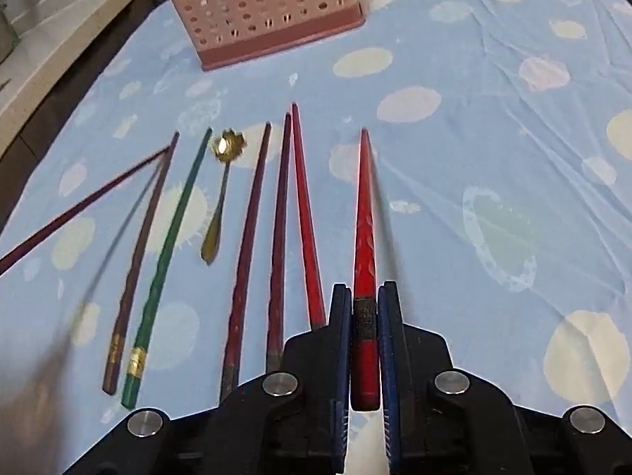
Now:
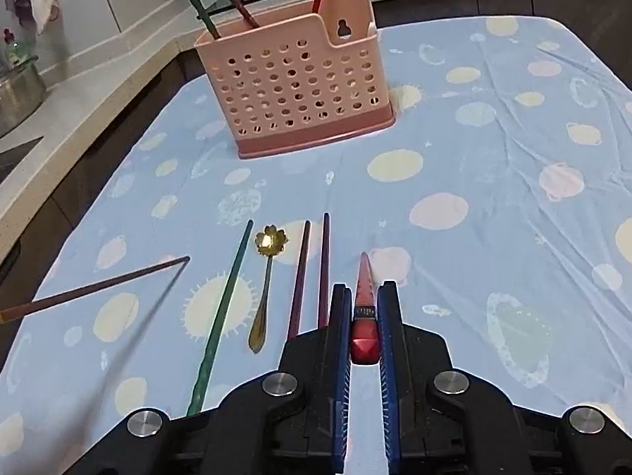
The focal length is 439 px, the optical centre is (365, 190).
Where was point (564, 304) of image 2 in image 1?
[551, 199]
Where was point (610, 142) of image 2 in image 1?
[597, 37]
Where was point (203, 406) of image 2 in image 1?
[153, 327]
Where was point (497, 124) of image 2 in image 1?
[473, 19]
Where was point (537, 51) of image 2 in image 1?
out of view
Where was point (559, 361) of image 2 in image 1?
[548, 261]
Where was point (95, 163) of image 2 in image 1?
[63, 98]
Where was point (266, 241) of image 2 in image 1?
[223, 145]
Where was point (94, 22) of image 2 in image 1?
out of view
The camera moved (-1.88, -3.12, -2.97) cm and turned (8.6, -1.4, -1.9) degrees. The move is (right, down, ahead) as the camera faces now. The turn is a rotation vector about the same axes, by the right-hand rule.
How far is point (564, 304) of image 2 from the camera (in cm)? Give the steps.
Match in image 1: (551, 199)
Lens distortion: too large to triangulate
Depth by eye ~ 26.2 cm
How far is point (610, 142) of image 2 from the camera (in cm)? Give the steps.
Match in image 1: (597, 37)
Lens distortion: too large to triangulate
Depth by eye ~ 37.7 cm
